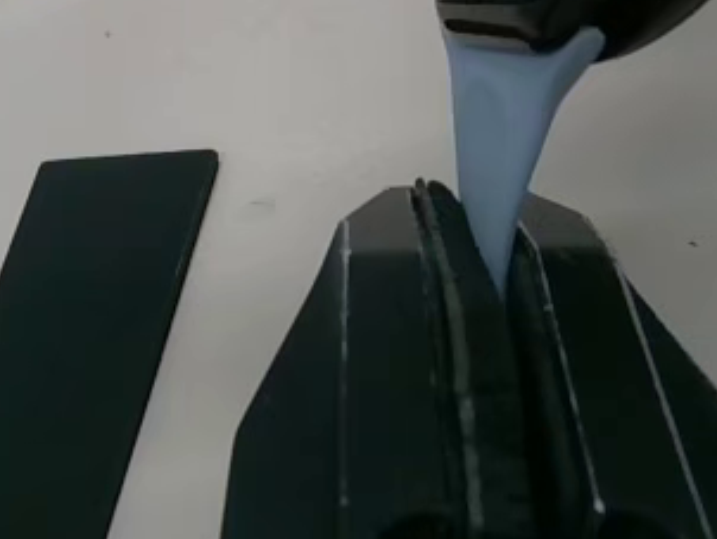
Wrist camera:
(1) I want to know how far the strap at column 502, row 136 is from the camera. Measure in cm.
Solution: About 7.3 cm
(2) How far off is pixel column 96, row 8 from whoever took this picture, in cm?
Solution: About 26.6 cm
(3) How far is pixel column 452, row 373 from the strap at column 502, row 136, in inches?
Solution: About 0.8 in
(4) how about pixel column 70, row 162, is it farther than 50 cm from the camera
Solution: No
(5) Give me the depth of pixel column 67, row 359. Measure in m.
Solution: About 0.213 m
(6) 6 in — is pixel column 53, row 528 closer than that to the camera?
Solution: No
